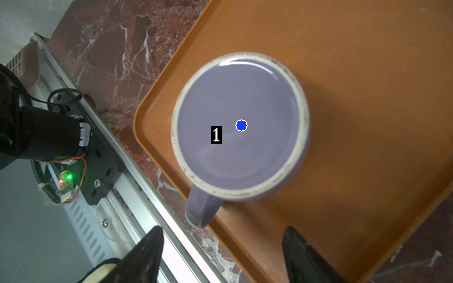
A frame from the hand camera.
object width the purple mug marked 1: 7.2 centimetres.
